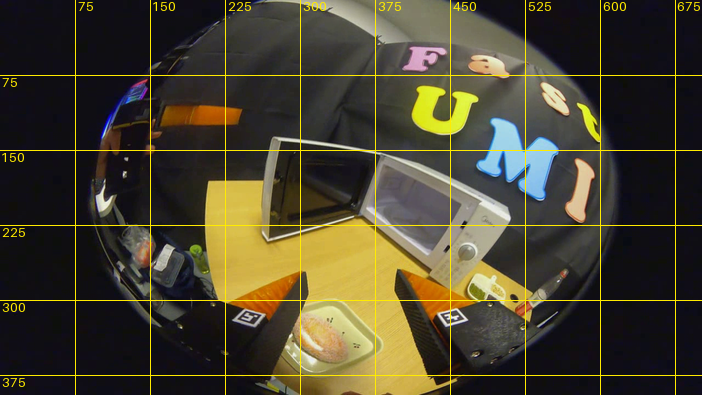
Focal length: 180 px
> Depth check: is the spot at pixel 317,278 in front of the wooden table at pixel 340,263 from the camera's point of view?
Yes
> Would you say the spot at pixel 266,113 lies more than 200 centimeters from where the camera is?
No
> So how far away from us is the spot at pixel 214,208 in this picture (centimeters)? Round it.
Approximately 36 centimeters
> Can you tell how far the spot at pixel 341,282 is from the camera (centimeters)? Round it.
Approximately 31 centimeters
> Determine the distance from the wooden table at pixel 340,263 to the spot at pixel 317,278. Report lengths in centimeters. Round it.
Approximately 7 centimeters
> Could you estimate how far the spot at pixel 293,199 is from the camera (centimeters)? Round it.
Approximately 34 centimeters
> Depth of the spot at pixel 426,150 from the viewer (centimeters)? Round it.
Approximately 76 centimeters
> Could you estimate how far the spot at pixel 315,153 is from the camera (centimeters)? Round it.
Approximately 32 centimeters
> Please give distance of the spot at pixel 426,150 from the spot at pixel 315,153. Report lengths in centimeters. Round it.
Approximately 65 centimeters
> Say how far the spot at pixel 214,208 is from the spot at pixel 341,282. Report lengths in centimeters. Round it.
Approximately 39 centimeters
